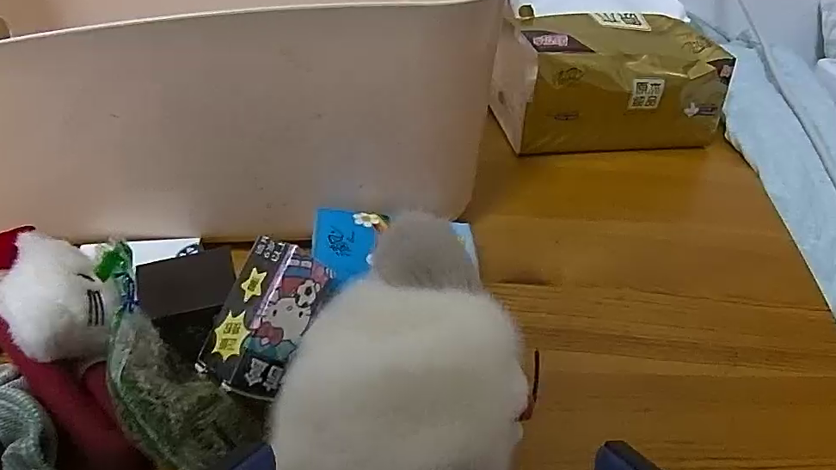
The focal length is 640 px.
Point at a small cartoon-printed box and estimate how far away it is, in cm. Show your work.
Position in the image: (267, 313)
Opposite edges: (229, 390), (299, 246)
Span in pixels = sqrt((299 - 229)^2 + (390 - 246)^2) = 160 px
Actual span: about 5.2 cm
Distance = focal length * actual span / span in pixels = 640 * 5.2 / 160 = 20.8 cm
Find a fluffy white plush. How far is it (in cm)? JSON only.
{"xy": [396, 429], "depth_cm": 16.8}
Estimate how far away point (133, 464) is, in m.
0.19
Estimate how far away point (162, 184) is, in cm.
24.5
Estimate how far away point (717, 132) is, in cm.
40.0
